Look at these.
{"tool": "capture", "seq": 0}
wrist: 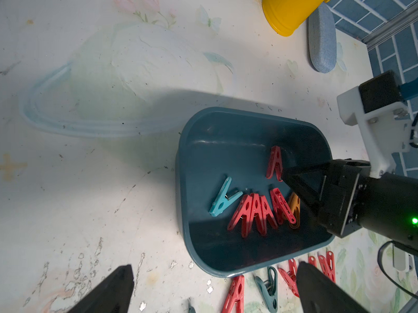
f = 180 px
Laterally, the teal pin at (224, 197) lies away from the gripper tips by 1.2 centimetres to the right.
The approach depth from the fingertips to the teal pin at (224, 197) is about 13.2 centimetres.
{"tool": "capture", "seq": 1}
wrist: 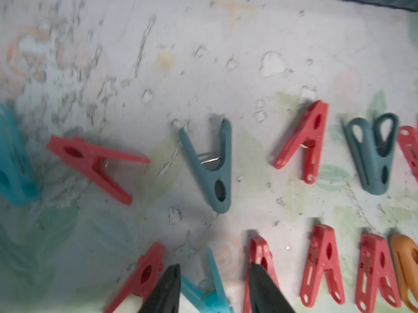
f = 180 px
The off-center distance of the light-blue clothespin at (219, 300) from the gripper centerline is 0.3 centimetres to the right.
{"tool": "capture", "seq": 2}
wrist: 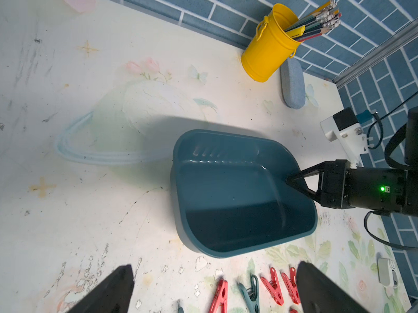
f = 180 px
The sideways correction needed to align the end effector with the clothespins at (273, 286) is 10.5 centimetres to the right.
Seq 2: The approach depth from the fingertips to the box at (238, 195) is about 19.9 centimetres.
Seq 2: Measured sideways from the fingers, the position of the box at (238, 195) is 4.1 centimetres to the right.
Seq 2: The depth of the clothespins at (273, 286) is 31.5 centimetres.
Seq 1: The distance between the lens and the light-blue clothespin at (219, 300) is 11.8 centimetres.
